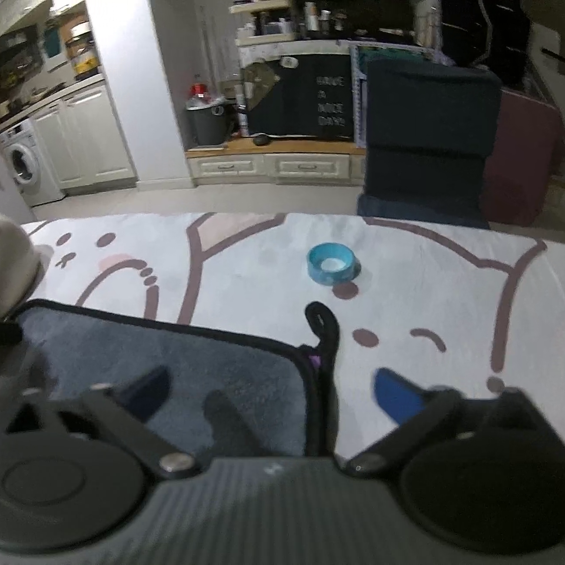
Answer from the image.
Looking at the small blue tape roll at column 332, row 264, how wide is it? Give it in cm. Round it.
4
